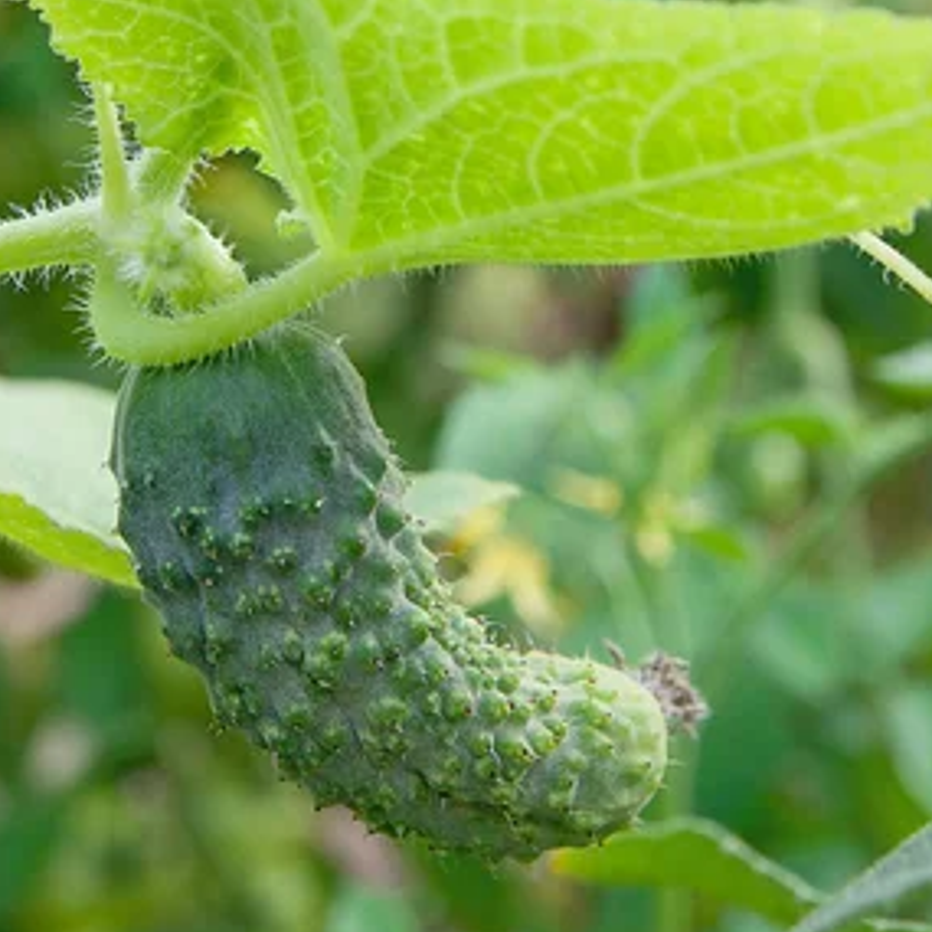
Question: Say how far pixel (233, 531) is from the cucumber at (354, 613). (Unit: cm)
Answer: About 1.9 centimeters apart.

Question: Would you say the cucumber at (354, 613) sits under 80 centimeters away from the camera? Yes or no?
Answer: Yes

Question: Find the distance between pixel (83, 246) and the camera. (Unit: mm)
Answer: 500 millimeters.

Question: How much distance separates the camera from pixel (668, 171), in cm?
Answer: Maybe 45.3 centimeters.

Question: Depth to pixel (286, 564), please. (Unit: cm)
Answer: I'd estimate 47.1 centimeters.

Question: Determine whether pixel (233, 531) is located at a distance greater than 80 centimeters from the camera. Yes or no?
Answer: No

